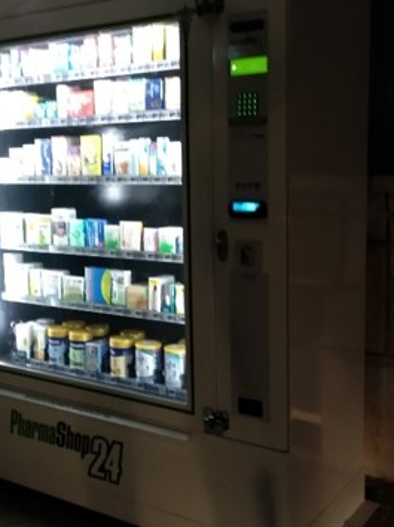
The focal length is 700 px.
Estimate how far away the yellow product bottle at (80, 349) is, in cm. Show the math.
Endpoints: (80, 329), (80, 369)
Actual span ≈ 16.1 cm
Span in the image = 369 - 329 = 40 px
Distance from the camera = focal length · actual span / span in the image = 700 · 16.1 / 40 = 281.8 cm
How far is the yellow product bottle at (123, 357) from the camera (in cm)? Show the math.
Endpoints: (121, 335), (121, 378)
Actual span ≈ 16.5 cm
Span in the image = 378 - 335 = 43 px
Distance from the camera = focal length · actual span / span in the image = 700 · 16.5 / 43 = 268.6 cm
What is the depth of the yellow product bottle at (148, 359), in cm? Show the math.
Endpoints: (148, 339), (148, 384)
Actual span ≈ 16.6 cm
Span in the image = 384 - 339 = 45 px
Distance from the camera = focal length · actual span / span in the image = 700 · 16.6 / 45 = 258.2 cm
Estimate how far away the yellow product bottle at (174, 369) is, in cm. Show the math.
Endpoints: (174, 343), (175, 389)
Actual span ≈ 16.2 cm
Span in the image = √((175 - 174)² + (389 - 343)²) = 46 px
Distance from the camera = focal length · actual span / span in the image = 700 · 16.2 / 46 = 246.5 cm
